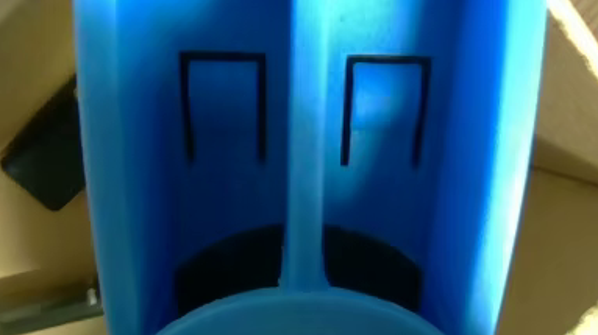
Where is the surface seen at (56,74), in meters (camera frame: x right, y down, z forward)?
(-0.068, -0.026, 0.141)

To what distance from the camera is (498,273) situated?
2.53 inches

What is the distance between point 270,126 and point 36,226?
0.474 feet

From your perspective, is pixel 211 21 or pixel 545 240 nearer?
pixel 211 21

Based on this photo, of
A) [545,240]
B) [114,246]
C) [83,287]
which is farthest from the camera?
[83,287]

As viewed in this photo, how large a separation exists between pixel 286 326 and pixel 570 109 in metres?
0.09

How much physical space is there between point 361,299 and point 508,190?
2.2cm

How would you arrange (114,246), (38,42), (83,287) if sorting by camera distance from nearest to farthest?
(114,246)
(38,42)
(83,287)

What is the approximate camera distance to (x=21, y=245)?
179 mm

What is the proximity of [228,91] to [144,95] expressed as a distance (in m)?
0.01

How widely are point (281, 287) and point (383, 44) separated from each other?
0.110ft

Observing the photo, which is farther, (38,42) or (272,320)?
(38,42)

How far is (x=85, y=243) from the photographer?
18.4 centimetres

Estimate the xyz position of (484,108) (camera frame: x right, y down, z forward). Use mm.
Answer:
(22, -7, 61)

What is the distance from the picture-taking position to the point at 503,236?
0.206 feet

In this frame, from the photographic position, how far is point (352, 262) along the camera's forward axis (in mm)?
72

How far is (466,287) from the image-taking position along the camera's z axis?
0.07m

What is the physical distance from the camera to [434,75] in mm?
66

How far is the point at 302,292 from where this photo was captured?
63mm

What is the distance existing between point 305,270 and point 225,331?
1.3 centimetres

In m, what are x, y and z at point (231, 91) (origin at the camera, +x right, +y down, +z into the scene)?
(-0.009, -0.010, 0.067)

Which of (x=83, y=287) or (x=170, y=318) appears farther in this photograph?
(x=83, y=287)

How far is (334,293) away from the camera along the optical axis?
63mm
